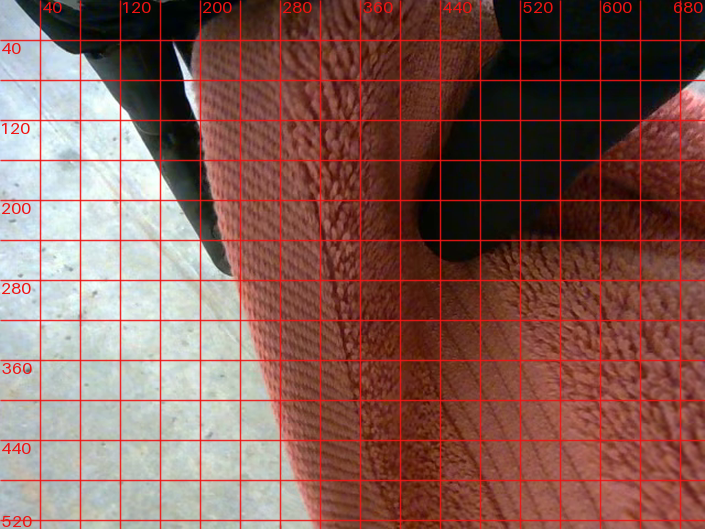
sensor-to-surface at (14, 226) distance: 72.5 centimeters
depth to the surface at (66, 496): 59.7 centimeters
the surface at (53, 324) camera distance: 67.9 centimeters
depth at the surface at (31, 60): 86.1 centimeters
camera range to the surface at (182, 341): 71.0 centimeters
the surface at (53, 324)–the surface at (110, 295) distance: 9.1 centimeters
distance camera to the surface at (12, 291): 68.6 centimeters
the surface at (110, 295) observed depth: 71.4 centimeters
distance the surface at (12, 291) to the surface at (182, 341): 27.7 centimeters
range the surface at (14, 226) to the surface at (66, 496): 44.5 centimeters
